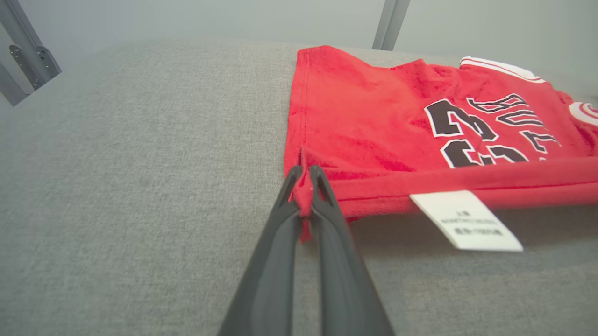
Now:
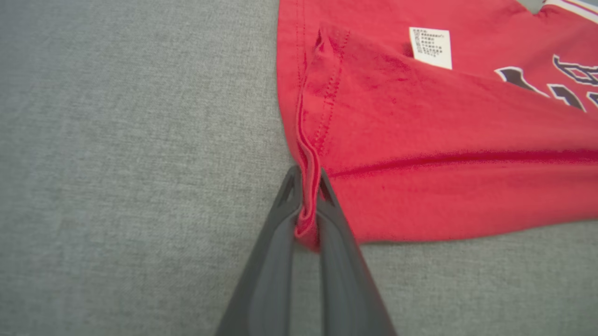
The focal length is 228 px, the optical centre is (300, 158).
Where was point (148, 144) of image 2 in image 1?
[136, 291]
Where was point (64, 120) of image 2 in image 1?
[65, 276]
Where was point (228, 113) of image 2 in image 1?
[201, 249]
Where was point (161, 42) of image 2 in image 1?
[144, 186]
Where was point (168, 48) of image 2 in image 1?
[150, 192]
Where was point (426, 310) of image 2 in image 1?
out of view
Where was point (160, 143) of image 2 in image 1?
[146, 288]
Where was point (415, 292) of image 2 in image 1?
out of view
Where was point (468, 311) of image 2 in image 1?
out of view
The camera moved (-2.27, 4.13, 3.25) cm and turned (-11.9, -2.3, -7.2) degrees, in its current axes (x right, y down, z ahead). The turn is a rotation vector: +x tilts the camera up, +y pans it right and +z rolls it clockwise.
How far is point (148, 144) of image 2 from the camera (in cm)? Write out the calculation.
Same point in image 1: (136, 291)
Lens distortion: too large to triangulate
Estimated depth ≈ 10.1 cm
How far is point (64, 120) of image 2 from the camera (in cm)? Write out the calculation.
Same point in image 1: (65, 276)
Lens distortion: too large to triangulate
Estimated depth ≈ 10.1 cm
